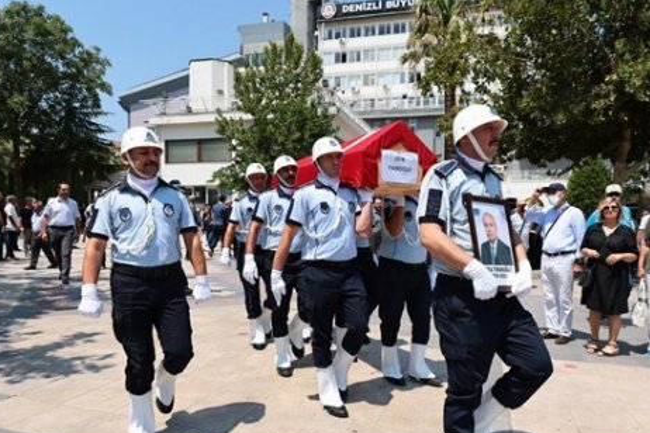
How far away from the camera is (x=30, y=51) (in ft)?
126

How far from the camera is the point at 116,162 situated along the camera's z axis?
43.1 metres

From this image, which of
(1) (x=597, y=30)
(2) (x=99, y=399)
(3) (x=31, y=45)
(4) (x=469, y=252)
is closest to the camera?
(4) (x=469, y=252)

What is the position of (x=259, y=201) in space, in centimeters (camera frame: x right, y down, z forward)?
(-72, -15, 617)

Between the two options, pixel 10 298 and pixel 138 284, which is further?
pixel 10 298

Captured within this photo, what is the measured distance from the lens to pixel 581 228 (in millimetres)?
6750

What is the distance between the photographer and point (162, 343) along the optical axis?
3.70 meters

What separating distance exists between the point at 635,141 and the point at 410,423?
16520 mm

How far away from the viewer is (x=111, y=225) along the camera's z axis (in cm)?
367

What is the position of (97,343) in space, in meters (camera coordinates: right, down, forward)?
(-2.72, 1.54, 6.59)

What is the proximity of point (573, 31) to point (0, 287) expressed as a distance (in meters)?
15.2

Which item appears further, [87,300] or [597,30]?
[597,30]

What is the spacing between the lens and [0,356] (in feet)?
19.9

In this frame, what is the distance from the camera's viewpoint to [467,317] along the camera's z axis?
2.93 metres

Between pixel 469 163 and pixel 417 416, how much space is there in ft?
7.06

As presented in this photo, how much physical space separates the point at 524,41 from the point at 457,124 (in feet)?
47.5

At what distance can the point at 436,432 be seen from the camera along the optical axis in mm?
3857

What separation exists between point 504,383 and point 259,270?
3.78m

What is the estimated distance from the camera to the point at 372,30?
6183cm

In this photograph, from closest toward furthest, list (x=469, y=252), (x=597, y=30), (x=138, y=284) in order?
(x=469, y=252), (x=138, y=284), (x=597, y=30)

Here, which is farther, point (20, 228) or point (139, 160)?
point (20, 228)

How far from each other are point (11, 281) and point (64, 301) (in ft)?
10.4

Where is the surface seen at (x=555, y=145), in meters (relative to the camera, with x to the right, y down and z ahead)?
(7.73, -2.36, 18.08)
